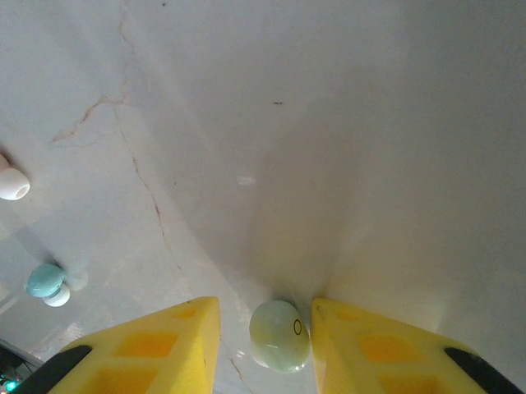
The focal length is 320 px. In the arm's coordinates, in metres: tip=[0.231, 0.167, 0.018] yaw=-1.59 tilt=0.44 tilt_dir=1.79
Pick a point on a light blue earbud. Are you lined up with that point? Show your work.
Light blue earbud: at (45, 281)
Where the gripper would land: (266, 312)
Offset right in the picture ≈ -0.114 m
Offset up in the picture ≈ -0.037 m (measured in the arm's xy plane; from this camera angle, the point appears above the landing spot)
Picture right, in the arm's axes = (cos(yaw), sin(yaw)) = (cos(-1.59), sin(-1.59)) = (-0.019, -1.000)
Picture up, in the arm's axes = (-sin(yaw), cos(yaw)) = (1.000, -0.019)
Move = offset right × picture right + offset up × picture up = -0.114 × (-0.019, -1.000) + (-0.037) × (1.000, -0.019) = (-0.035, 0.115) m
Goal = tip + move = (0.231, 0.167) + (-0.035, 0.115) = (0.196, 0.282) m
Distance to move = √((-0.035)² + 0.115²) = 0.120 m
Lined up (within 0.02 m)? 0.120 ≥ 0.02, so no
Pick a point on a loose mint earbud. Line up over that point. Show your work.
Loose mint earbud: at (279, 335)
Where the gripper would land: (266, 312)
Offset right in the picture ≈ 0.007 m
Offset up in the picture ≈ 0.002 m
Picture right, in the arm's axes = (cos(yaw), sin(yaw)) = (cos(-1.59), sin(-1.59)) = (-0.019, -1.000)
Picture up, in the arm's axes = (-sin(yaw), cos(yaw)) = (1.000, -0.019)
Move = offset right × picture right + offset up × picture up = 0.007 × (-0.019, -1.000) + 0.002 × (1.000, -0.019) = (0.002, -0.007) m
Goal = tip + move = (0.231, 0.167) + (0.002, -0.007) = (0.233, 0.160) m
Distance to move = √(0.002² + (-0.007)²) = 0.007 m
Lined up to begin with (within 0.02 m)? 0.007 < 0.02, so yes
